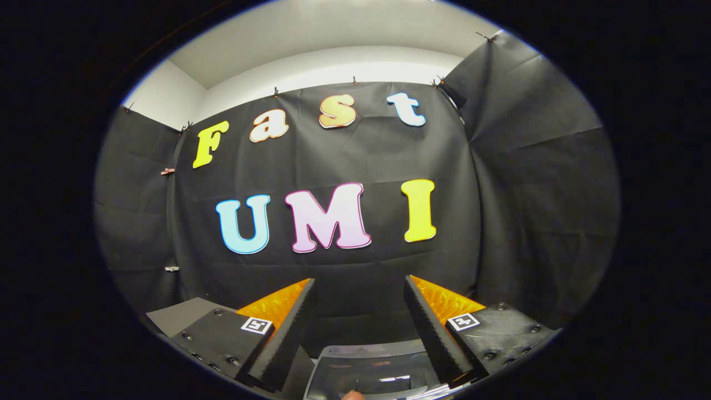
The spot at (253, 144) lies at roughly 0.796 m from the camera.
The real-world distance between the spot at (440, 220) and the spot at (346, 179) is approximately 0.481 m.
The segment joining the spot at (399, 176) and the spot at (282, 205) has a length of 0.549 m.
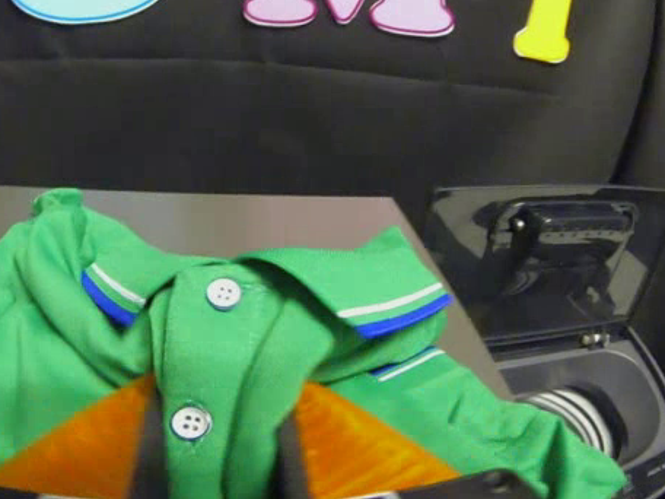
The spot at (108, 321) lies at roughly 0.150 m from the camera.
The real-world distance between the counter at (215, 213) and the spot at (193, 95) is approximately 0.446 m.
The segment joining the spot at (457, 26) and the spot at (295, 91) has a length of 0.329 m.
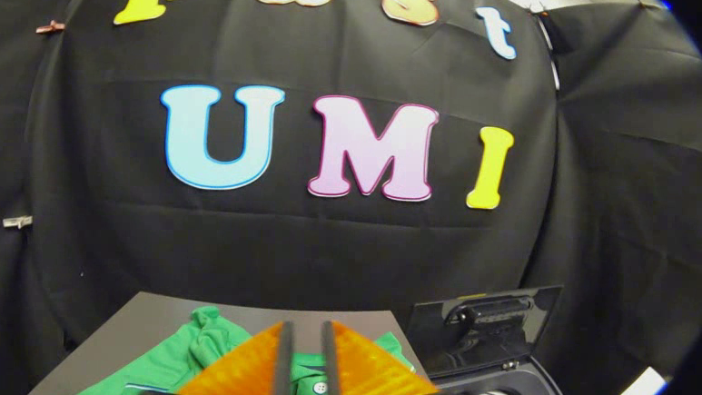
The worktop at (136, 329) lies at roughly 0.260 m from the camera.
The real-world distance between the spot at (545, 156) and the worktop at (136, 329) is approximately 1.310 m.
The segment joining the spot at (306, 284) and the spot at (103, 390) has a length of 0.702 m.
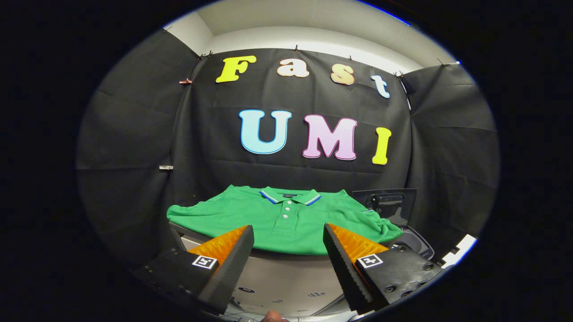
The spot at (248, 84) lies at roughly 0.826 m from the camera.
The real-world distance between the spot at (386, 124) and the spot at (399, 159) is approximately 0.333 m.
The segment joining the spot at (248, 84) and the spot at (342, 234) has a length of 1.069 m.
